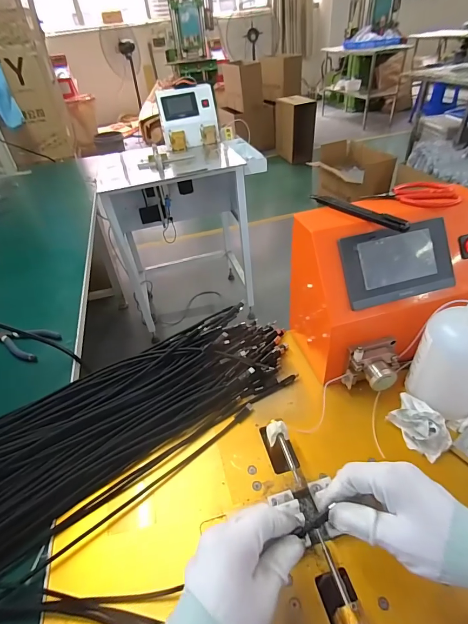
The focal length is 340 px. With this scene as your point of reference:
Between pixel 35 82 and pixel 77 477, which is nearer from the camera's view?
pixel 77 477

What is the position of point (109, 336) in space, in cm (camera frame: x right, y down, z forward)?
(-70.7, 14.0, 190.5)

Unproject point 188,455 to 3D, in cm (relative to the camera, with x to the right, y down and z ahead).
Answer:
(-5.4, 17.0, 39.9)

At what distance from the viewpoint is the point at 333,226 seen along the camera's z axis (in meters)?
0.38

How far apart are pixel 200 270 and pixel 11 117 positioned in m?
1.04

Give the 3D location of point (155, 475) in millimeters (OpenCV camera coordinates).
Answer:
(-89, 186, 382)

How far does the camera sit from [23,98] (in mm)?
1314

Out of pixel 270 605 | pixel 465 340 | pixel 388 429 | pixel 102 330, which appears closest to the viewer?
pixel 270 605

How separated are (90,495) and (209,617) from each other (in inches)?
8.08

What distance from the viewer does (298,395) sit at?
45.0 centimetres

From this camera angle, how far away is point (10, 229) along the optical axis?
1.23 m

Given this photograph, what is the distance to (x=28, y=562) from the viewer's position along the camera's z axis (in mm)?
323

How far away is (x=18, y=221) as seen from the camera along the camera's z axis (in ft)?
4.13

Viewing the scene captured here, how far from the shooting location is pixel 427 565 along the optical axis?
228 mm

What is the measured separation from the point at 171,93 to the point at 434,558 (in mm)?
1515

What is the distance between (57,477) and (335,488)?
0.990 feet

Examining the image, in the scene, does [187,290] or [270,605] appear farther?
[187,290]

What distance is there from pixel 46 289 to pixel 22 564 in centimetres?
130.3

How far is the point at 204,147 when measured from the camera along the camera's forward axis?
54.54 inches

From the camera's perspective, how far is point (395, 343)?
425 millimetres

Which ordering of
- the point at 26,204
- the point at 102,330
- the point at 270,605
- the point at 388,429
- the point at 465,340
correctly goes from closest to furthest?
1. the point at 270,605
2. the point at 465,340
3. the point at 388,429
4. the point at 26,204
5. the point at 102,330

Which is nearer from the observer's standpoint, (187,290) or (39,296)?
(39,296)

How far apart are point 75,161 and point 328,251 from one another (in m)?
1.53
